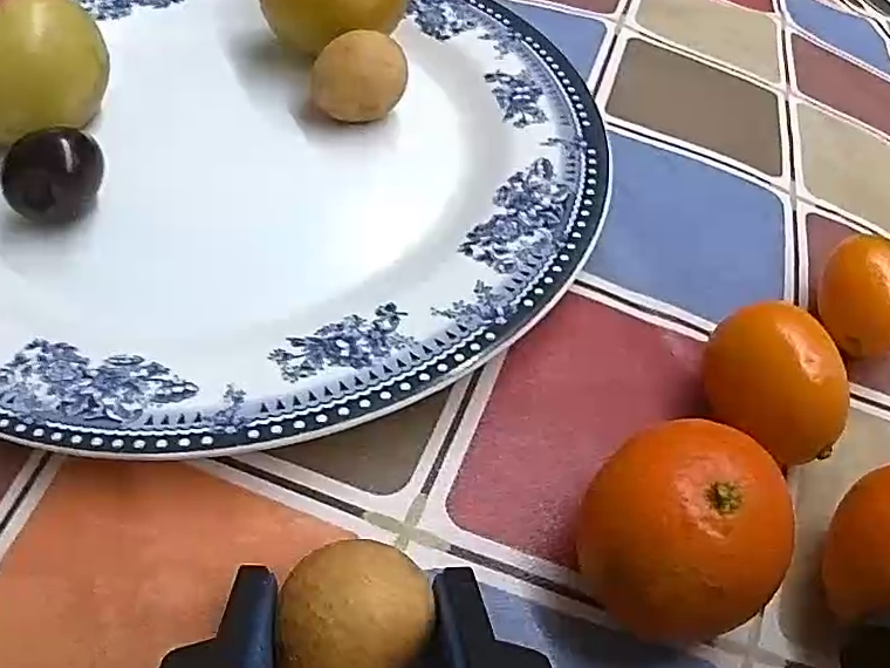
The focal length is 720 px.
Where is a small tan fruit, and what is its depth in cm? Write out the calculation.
Position in the image: (351, 606)
Edge pixels: (276, 623), (432, 623)
Apparent size = 432 - 276 = 156 px
Physical size ≈ 2.4 cm
Depth = focal length × physical size / apparent size = 720 × 2.4 / 156 = 11.1 cm
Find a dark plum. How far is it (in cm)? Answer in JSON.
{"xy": [53, 168], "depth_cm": 16.2}
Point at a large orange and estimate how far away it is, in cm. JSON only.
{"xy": [684, 527], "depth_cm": 10.6}
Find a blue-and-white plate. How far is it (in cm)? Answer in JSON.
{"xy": [274, 273], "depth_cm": 16.7}
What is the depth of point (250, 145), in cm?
19.3
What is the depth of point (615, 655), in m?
0.125
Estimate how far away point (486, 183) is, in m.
0.181
